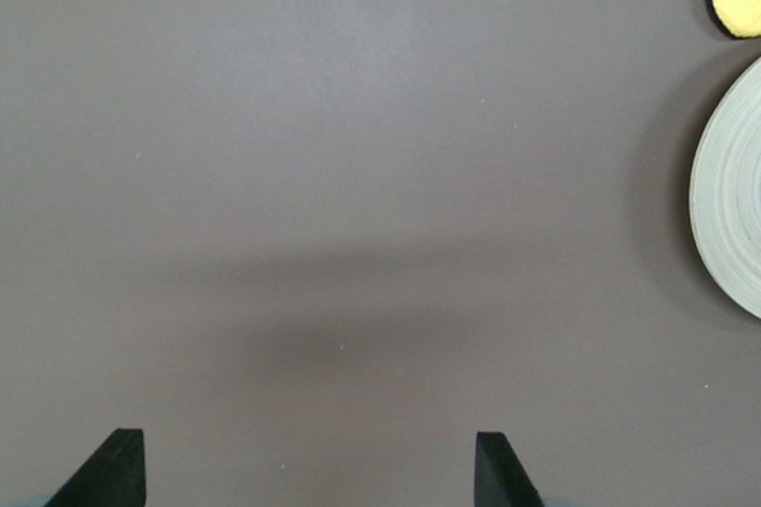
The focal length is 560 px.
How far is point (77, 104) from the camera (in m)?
0.54
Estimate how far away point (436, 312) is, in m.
0.56
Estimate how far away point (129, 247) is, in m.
0.56
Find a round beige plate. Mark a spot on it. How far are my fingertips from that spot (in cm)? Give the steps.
Where the fingertips would meet: at (313, 441), depth ~ 16.4 cm
Round beige plate: at (750, 165), depth ~ 52.1 cm
Ahead = object depth - fingertip depth = 52.1 - 16.4 = 35.7 cm
Right of the fingertips ~ 38.8 cm
Down from the fingertips ~ -12.3 cm
Total distance = sqrt(ahead**2 + right**2 + down**2) = sqrt(35.7**2 + 38.8**2 + (-12.3)**2) = 54.1 cm
